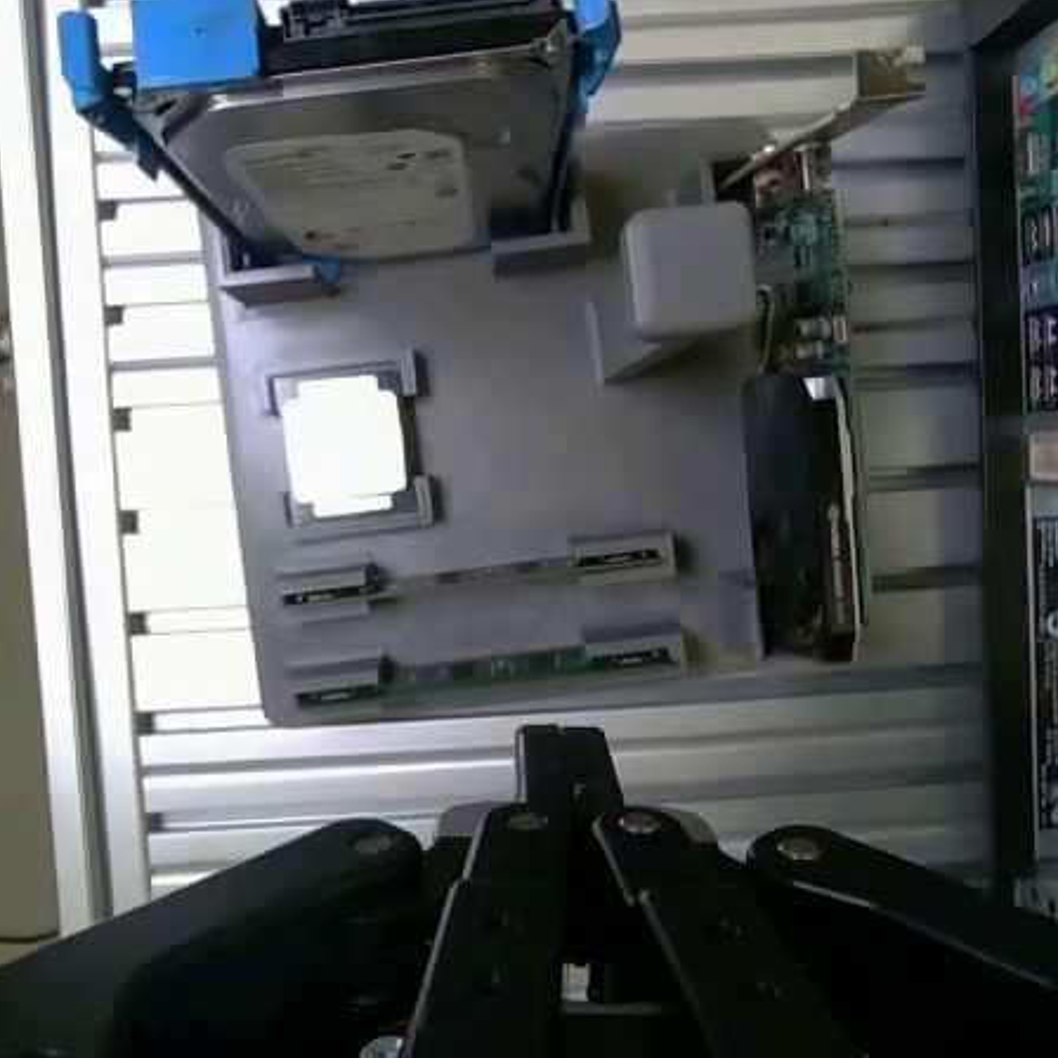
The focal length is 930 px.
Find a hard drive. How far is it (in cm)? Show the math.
Pixel: (336, 131)
Opposite edges: (125, 142), (590, 96)
Size in the image = sqrt((590 - 125)**2 + (142 - 96)**2) = 467 px
Actual size ~ 11.0 cm
Depth = focal length * actual size / size in the image = 930 * 11.0 / 467 = 21.9 cm
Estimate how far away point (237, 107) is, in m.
0.20
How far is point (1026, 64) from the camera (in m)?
0.33
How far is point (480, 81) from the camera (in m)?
0.21
